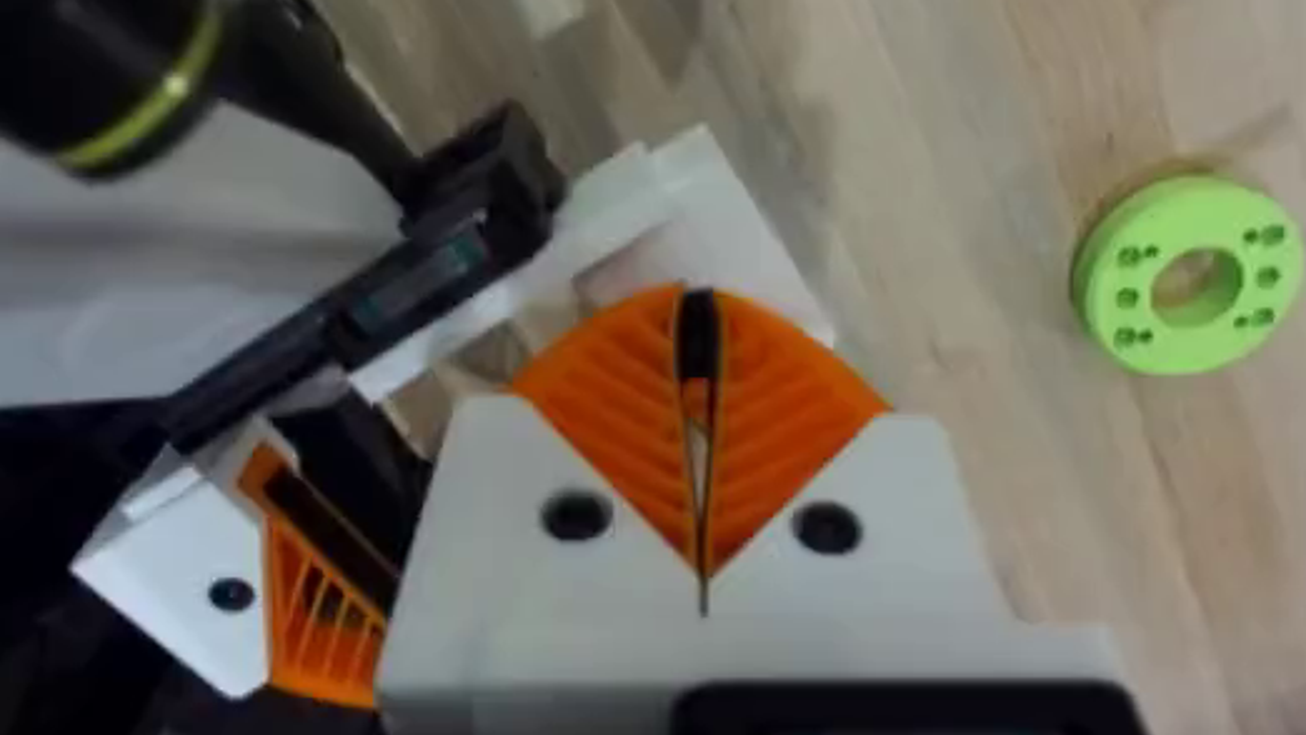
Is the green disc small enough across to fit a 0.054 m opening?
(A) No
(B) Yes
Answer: (A)
